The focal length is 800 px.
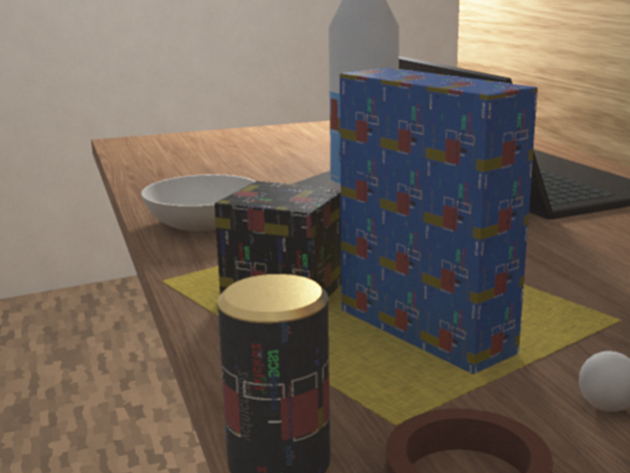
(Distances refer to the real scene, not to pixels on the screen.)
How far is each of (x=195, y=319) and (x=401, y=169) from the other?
0.790 ft

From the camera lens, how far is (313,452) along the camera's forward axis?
1.607 ft

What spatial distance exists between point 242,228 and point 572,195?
0.514 m

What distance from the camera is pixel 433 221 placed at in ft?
2.059

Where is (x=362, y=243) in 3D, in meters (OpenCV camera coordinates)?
(0.041, 0.006, 0.704)

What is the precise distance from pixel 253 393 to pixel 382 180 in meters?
0.257

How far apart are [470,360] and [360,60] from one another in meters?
0.467

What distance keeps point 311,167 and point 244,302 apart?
82.9cm

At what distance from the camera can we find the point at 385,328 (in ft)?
2.308

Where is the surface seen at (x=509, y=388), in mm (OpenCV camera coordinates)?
(148, 116, 609)

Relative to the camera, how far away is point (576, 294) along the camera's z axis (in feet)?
2.556

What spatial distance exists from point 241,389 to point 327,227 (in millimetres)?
305

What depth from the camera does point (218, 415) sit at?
0.582 m

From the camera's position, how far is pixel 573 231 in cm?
95.8

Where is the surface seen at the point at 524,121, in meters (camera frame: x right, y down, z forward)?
(0.154, -0.084, 0.590)

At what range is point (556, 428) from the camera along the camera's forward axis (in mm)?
555

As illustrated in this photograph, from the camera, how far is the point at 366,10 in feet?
3.156

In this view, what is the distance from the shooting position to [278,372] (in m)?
0.462
